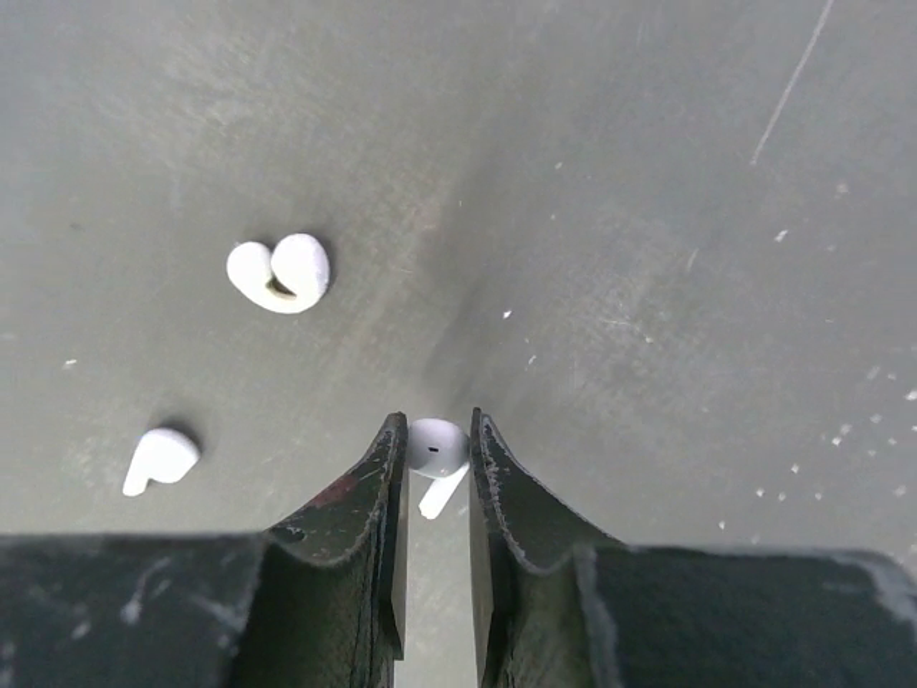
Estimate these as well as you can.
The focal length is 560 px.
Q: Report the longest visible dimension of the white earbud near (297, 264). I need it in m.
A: about 0.028 meters
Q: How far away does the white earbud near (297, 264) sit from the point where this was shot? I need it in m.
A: about 0.154 meters
